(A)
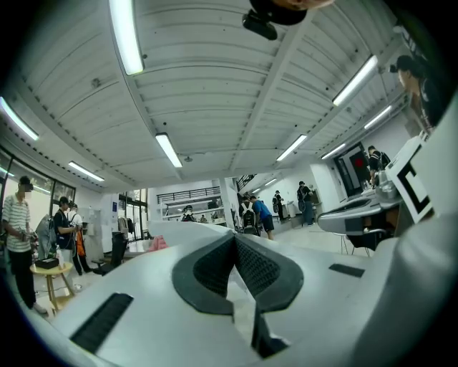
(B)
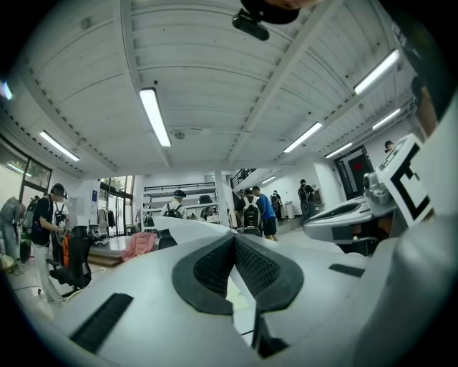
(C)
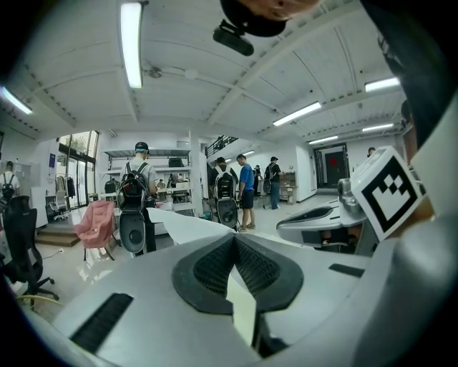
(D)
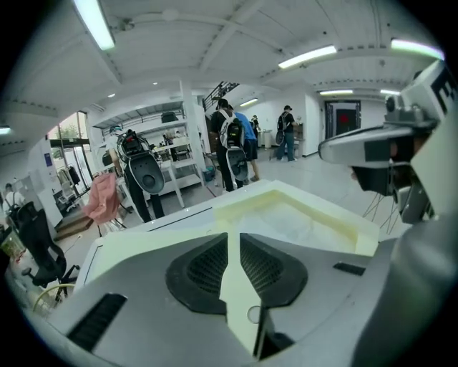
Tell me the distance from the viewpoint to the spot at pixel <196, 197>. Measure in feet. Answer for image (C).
8.5 ft

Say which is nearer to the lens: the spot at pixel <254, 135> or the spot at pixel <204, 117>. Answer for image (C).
the spot at pixel <204, 117>

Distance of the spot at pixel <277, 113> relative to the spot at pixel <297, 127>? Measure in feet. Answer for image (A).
3.0 ft

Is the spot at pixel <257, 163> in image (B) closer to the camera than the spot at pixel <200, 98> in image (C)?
no

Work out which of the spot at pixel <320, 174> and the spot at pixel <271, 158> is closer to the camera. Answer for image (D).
the spot at pixel <320, 174>

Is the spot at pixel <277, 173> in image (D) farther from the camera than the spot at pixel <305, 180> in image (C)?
no

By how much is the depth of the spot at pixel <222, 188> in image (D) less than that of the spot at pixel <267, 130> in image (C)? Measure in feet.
4.2 ft

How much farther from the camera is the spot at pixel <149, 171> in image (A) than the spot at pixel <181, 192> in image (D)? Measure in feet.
2.4 ft

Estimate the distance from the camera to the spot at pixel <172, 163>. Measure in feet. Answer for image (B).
10.2 ft

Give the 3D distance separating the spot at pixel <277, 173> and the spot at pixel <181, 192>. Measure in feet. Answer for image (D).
7.9 ft

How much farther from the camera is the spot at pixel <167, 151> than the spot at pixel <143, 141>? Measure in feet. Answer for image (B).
2.0 ft

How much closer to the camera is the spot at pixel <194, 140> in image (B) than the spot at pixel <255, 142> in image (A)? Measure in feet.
1.3 ft

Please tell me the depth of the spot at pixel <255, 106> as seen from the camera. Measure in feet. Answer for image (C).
7.5 ft

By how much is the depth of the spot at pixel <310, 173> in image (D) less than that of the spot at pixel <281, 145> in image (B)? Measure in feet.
2.3 ft

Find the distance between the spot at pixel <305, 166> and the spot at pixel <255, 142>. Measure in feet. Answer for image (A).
9.9 ft

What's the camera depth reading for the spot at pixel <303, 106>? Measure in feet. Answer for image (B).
5.6 ft

